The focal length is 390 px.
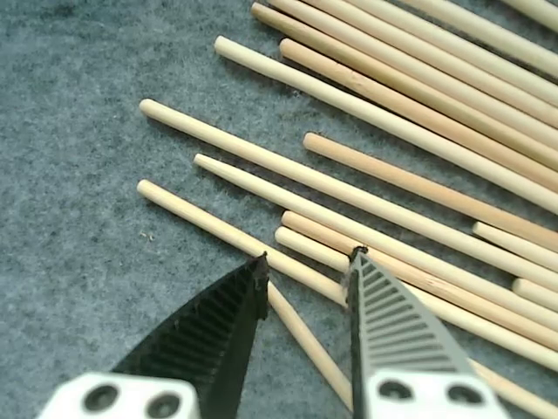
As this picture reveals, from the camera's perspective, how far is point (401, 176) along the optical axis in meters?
0.128

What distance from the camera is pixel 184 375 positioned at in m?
0.083

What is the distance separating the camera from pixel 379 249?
129 mm

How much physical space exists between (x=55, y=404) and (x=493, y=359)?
12.4cm

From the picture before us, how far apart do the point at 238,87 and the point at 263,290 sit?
0.233 feet

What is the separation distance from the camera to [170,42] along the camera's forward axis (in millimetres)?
142

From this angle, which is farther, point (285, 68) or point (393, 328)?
point (285, 68)

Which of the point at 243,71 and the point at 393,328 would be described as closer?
the point at 393,328

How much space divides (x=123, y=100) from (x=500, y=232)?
136 mm

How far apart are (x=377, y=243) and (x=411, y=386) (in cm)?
6.1

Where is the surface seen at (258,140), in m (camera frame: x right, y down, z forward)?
(-0.007, -0.025, 0.138)

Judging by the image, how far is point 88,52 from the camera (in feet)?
0.479

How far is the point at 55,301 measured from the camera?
0.478 feet

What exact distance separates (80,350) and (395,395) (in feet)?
0.389

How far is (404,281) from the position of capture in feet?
0.426

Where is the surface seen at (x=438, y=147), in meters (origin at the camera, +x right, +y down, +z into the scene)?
(0.052, -0.020, 0.127)

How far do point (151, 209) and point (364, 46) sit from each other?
9.2 cm

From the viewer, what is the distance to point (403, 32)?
0.422 ft

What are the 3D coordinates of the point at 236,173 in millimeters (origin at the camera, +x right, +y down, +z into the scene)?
(-14, -13, 135)

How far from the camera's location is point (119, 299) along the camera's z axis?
0.468 feet
